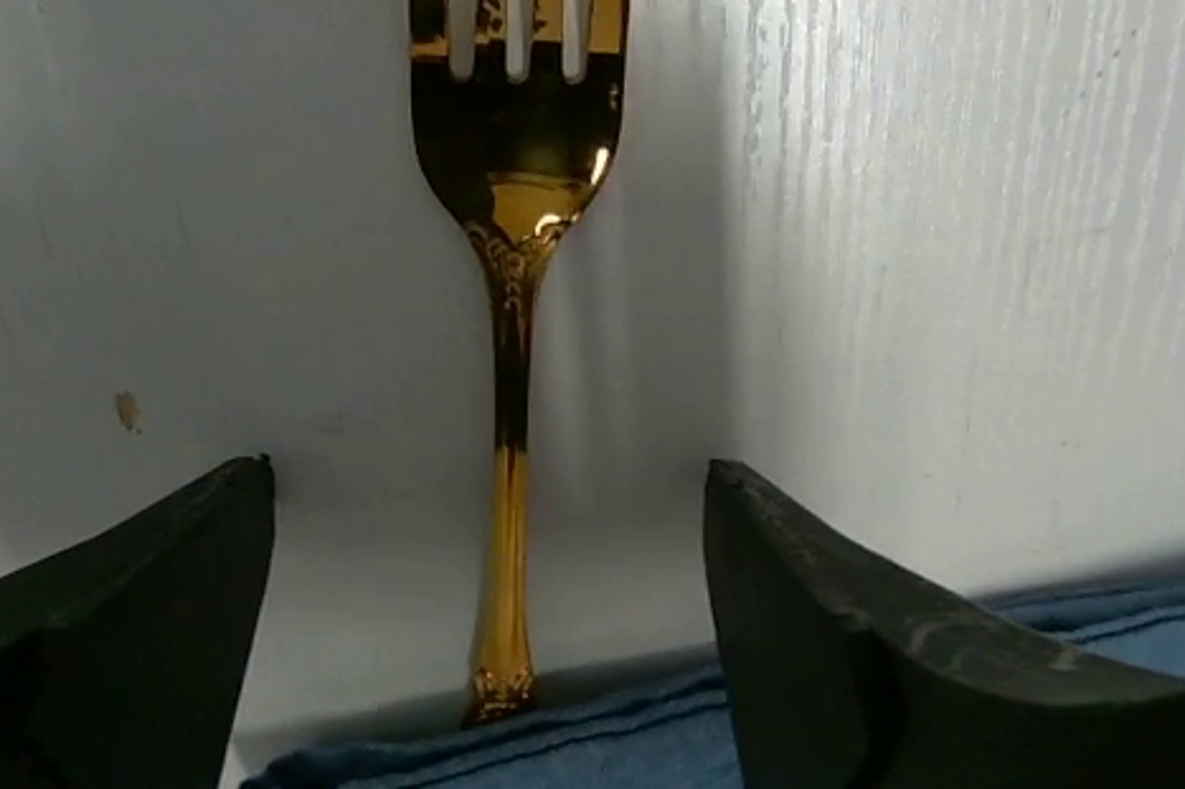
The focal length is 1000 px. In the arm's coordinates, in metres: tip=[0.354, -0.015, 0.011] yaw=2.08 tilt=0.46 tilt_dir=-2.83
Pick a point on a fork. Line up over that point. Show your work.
Fork: at (518, 153)
Going straight down, the gripper lands at: (483, 479)
Offset right in the picture: about 0.006 m
Offset up in the picture: about 0.049 m
Picture right, in the arm's axes = (cos(yaw), sin(yaw)) = (cos(2.08), sin(2.08)) = (-0.487, 0.873)
Picture up, in the arm's axes = (-sin(yaw), cos(yaw)) = (-0.873, -0.487)
Move = offset right * picture right + offset up * picture up = 0.006 * (-0.487, 0.873) + 0.049 * (-0.873, -0.487) = (-0.046, -0.019) m
Goal = tip + move = (0.354, -0.015) + (-0.046, -0.019) = (0.308, -0.034) m
Distance to move = sqrt((-0.046)^2 + (-0.019)^2) = 0.050 m
Lined up to begin with (within 0.02 m)? 0.050 >= 0.02, so no
